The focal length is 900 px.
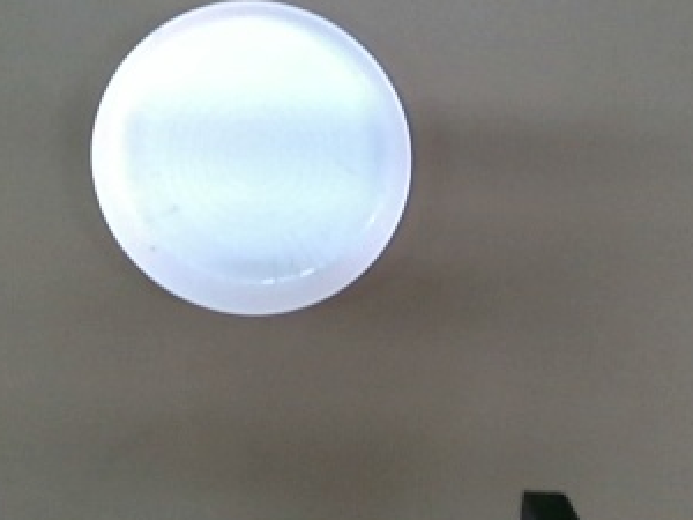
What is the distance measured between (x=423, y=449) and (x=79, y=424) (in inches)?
8.76

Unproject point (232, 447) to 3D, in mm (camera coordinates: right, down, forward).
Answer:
(-74, 120, 588)

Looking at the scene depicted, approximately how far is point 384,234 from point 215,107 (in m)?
0.124

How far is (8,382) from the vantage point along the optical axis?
0.573 meters

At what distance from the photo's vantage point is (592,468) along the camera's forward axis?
594 mm

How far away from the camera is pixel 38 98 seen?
20.44 inches

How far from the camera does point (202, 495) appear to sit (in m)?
0.598

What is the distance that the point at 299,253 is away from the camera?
0.544 metres

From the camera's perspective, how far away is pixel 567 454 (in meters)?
0.591

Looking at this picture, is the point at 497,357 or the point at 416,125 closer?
the point at 416,125

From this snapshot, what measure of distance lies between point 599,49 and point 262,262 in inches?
9.27

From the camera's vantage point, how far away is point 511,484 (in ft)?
1.957

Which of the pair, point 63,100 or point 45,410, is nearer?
point 63,100

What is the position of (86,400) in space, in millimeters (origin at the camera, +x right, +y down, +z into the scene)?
(-167, 89, 578)

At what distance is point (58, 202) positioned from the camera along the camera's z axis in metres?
0.538

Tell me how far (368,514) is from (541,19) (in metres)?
0.334
